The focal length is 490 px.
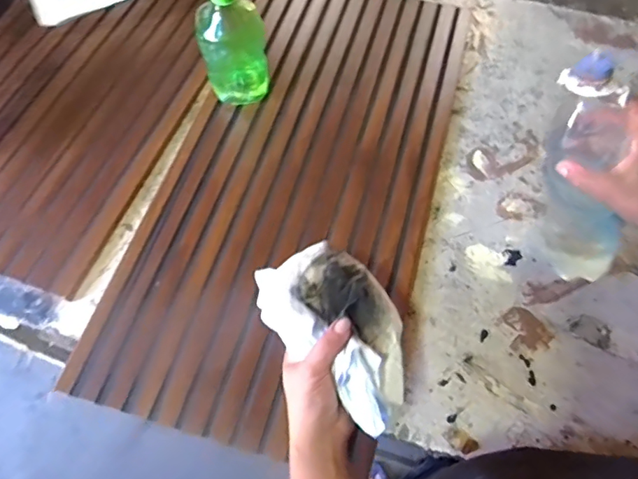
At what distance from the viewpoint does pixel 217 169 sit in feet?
2.31

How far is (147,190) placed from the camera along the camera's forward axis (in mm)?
704

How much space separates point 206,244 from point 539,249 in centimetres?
45.4

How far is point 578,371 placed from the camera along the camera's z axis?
59.8cm

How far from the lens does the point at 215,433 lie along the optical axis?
553 millimetres

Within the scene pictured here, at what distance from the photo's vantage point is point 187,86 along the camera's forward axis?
770mm

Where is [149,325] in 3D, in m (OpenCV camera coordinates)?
(-0.208, 0.106, 0.615)

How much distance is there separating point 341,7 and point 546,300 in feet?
1.88

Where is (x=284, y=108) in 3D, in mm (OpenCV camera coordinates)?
(-53, -201, 748)

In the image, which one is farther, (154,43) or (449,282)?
(154,43)

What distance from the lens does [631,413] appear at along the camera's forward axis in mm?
579

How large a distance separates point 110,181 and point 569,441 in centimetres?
68.6

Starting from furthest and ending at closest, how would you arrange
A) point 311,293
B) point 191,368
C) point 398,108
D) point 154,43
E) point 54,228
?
point 154,43 > point 398,108 > point 54,228 > point 191,368 > point 311,293

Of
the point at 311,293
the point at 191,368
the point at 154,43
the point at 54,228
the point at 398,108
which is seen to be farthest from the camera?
the point at 154,43

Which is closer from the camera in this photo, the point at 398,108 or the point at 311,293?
the point at 311,293

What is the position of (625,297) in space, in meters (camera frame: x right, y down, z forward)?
(0.412, 0.079, 0.641)

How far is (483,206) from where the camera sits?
69.4cm

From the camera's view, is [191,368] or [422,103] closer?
[191,368]

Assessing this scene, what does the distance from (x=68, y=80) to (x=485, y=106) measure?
0.67 metres

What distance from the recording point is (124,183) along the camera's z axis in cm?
71.2

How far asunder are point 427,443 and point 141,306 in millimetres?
381

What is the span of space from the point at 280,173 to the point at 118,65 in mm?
348

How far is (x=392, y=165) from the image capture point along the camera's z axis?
2.256 ft
